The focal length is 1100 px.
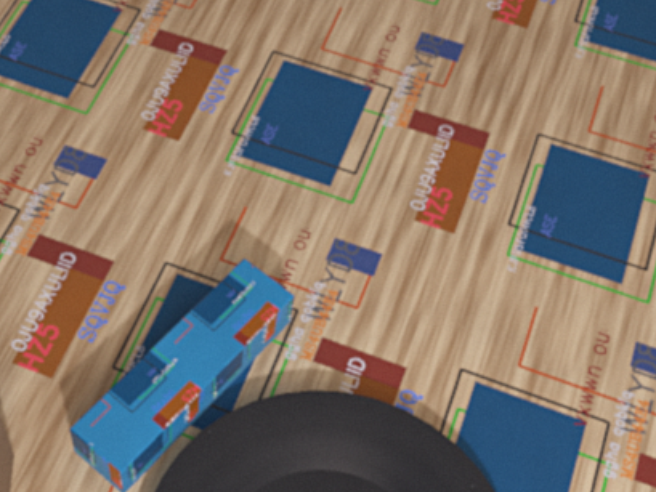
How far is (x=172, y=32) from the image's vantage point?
2.947 ft

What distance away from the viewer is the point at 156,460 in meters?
0.698

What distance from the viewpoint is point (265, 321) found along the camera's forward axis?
72.0 centimetres

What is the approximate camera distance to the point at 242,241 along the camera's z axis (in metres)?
0.797

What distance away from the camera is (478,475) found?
2.298ft

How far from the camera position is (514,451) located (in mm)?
732
